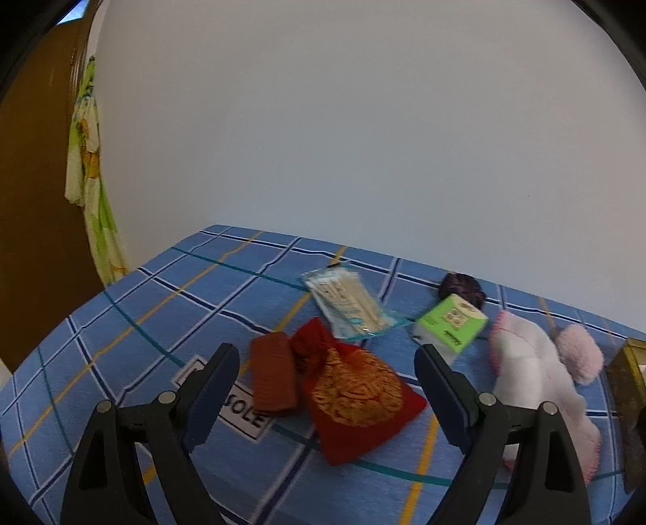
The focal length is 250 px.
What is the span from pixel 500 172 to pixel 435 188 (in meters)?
0.09

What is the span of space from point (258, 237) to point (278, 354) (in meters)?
0.26

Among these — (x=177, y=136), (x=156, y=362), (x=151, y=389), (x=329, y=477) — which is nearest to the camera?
(x=329, y=477)

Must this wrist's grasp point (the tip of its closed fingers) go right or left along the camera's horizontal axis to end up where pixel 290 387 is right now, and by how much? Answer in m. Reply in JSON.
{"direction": "left", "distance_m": 0.025}

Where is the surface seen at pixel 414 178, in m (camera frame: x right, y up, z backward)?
(0.113, 0.123, -0.281)

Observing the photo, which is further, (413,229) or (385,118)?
(413,229)

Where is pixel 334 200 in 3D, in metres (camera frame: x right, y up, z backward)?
(0.014, 0.108, -0.343)

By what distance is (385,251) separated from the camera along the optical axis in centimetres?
35.0

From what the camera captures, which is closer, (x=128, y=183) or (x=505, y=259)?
(x=505, y=259)

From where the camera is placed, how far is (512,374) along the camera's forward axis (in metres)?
0.14

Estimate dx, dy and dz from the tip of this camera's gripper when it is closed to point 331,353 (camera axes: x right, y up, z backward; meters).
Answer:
(0.005, -0.021, -0.040)

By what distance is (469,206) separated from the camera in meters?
0.27

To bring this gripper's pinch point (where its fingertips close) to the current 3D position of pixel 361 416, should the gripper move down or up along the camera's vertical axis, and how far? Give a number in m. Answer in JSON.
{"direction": "down", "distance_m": 0.049}

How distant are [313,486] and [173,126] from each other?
24.19 inches

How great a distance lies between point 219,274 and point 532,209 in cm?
42.0

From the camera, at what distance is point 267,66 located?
0.26m

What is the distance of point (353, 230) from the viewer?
0.36 m

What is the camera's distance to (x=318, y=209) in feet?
1.18

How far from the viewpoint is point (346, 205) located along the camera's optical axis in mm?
340

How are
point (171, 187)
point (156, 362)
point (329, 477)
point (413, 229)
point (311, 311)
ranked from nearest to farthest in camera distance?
point (329, 477)
point (156, 362)
point (311, 311)
point (413, 229)
point (171, 187)

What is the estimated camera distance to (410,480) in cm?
11.0

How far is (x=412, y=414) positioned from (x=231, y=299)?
217 mm

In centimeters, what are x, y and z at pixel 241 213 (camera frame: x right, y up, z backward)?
(-15.2, 11.4, -42.7)

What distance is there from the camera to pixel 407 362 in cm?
19.7

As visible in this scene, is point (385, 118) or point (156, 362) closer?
point (156, 362)

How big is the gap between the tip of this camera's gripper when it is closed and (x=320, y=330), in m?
0.07

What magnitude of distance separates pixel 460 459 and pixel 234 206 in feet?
1.57
